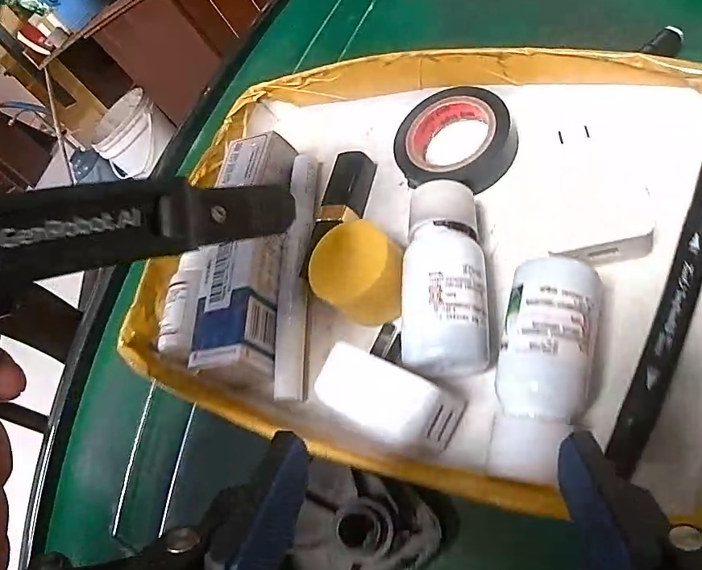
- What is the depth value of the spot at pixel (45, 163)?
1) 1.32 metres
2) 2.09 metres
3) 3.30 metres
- 3
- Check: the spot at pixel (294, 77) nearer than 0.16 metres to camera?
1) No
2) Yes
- 1
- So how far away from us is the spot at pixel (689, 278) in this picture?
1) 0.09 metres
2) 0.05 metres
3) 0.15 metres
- 3
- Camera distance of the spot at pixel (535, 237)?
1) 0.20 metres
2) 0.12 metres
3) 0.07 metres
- 1
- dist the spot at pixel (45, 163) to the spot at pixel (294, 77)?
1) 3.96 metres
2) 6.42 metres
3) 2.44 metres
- 1
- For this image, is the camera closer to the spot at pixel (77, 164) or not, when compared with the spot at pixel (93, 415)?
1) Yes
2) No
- 2
